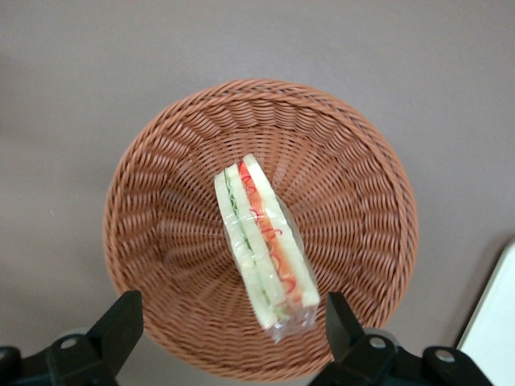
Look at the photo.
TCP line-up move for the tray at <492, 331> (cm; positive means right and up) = +28.3, -13.5
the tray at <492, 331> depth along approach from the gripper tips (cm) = 17.5
